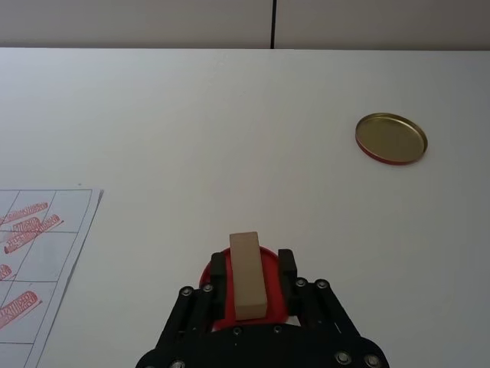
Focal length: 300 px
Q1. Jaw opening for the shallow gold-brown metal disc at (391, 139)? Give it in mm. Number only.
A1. 63

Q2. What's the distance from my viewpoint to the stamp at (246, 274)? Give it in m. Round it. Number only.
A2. 0.16

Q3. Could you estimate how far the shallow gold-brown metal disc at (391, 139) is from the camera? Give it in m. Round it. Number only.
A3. 0.27

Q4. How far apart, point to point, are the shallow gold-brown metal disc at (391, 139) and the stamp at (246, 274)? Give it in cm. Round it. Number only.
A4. 19

